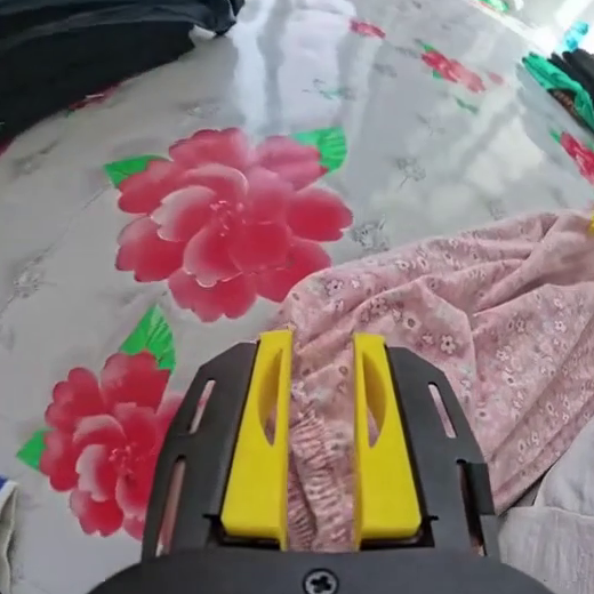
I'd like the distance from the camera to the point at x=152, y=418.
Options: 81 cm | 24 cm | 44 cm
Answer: 24 cm
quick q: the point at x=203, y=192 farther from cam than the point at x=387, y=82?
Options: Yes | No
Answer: No
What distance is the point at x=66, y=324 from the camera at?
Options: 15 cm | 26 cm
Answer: 26 cm
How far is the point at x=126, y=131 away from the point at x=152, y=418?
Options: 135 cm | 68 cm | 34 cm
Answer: 34 cm
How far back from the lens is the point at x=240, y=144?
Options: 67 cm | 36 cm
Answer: 36 cm
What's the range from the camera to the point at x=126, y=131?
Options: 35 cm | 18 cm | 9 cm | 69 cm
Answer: 35 cm
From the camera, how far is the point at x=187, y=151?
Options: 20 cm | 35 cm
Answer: 35 cm
